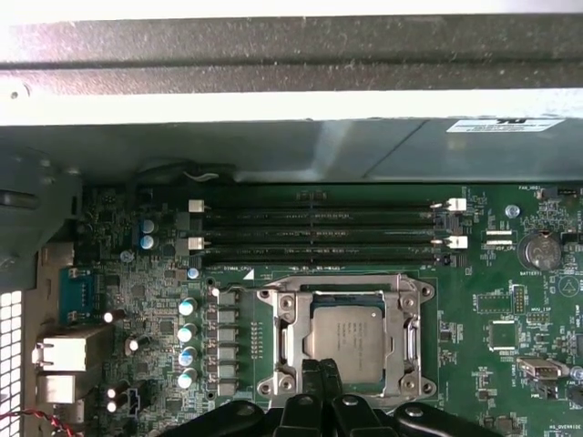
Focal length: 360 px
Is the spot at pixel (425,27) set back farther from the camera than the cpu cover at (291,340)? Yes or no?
no
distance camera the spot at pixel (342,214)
21.1 cm
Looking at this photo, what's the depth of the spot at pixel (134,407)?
20.0 cm
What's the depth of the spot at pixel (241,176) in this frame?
20.7 cm
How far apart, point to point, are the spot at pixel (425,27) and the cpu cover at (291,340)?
17.3 cm
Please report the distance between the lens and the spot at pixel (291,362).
20.2 cm
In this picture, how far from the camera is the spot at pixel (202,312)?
21.1 cm
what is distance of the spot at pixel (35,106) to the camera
6.5 cm
